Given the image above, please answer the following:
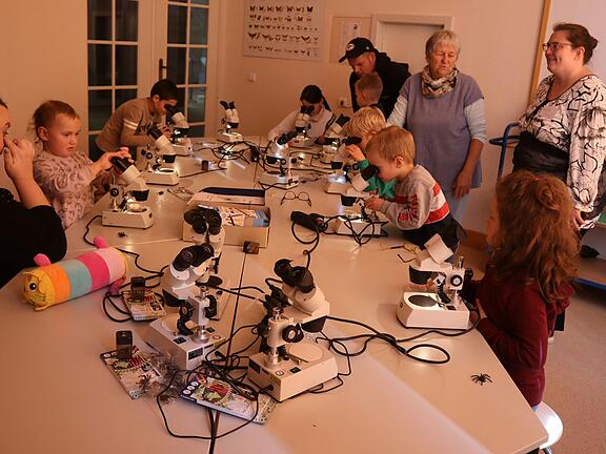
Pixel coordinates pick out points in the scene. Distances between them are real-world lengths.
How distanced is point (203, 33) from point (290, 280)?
196 inches

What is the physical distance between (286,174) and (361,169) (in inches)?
21.5

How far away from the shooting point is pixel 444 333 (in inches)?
70.0

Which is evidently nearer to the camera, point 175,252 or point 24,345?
point 24,345

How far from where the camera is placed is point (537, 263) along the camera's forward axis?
177 cm

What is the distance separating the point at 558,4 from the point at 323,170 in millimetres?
2019

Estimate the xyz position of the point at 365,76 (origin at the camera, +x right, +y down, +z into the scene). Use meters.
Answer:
(0.39, -0.95, 3.96)

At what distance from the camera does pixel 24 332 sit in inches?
62.0

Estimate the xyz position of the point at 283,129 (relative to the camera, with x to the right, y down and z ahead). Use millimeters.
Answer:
(-131, -652, 4190)

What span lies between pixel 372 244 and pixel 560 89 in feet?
4.05

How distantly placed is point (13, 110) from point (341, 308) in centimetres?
335

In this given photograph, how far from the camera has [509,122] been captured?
4.52 meters

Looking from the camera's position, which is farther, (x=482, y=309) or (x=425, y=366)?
(x=482, y=309)

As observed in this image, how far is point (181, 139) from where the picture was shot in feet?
12.5

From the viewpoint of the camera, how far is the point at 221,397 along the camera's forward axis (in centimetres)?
137

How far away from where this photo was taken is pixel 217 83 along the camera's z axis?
6197 mm

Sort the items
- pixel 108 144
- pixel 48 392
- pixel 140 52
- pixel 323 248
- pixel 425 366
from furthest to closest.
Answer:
pixel 140 52, pixel 108 144, pixel 323 248, pixel 425 366, pixel 48 392

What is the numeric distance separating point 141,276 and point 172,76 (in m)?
4.13

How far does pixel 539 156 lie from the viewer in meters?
3.04

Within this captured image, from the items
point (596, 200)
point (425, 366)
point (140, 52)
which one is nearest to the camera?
point (425, 366)

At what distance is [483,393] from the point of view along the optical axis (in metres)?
1.51

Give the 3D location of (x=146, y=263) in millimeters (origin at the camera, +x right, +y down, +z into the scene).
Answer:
(-524, 122, 2078)

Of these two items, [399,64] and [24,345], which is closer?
[24,345]
